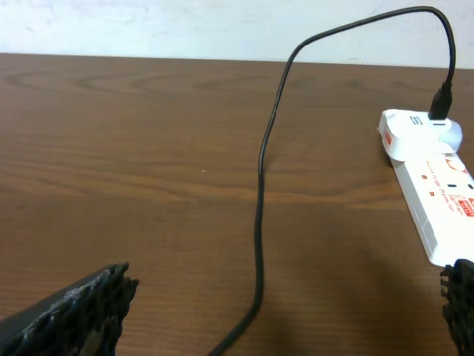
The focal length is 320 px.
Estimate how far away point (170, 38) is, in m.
0.550
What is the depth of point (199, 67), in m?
0.542
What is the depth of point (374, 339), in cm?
20.5
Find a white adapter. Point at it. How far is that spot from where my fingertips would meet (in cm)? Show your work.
Where the fingertips would meet: at (280, 294), depth ~ 9.5 cm
White adapter: at (463, 232), depth ~ 24.3 cm
Ahead = object depth - fingertip depth = 24.3 - 9.5 = 14.8 cm
Right of the fingertips ~ 13.9 cm
Down from the fingertips ~ 0.8 cm
Total distance = sqrt(ahead**2 + right**2 + down**2) = sqrt(14.8**2 + 13.9**2 + 0.8**2) = 20.3 cm
